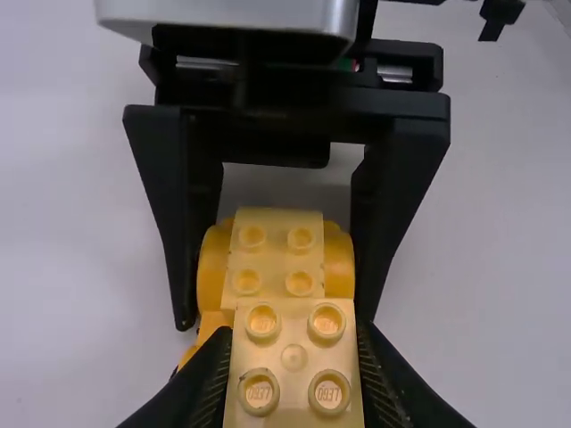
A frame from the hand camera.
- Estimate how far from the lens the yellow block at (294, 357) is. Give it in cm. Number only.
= 8.5
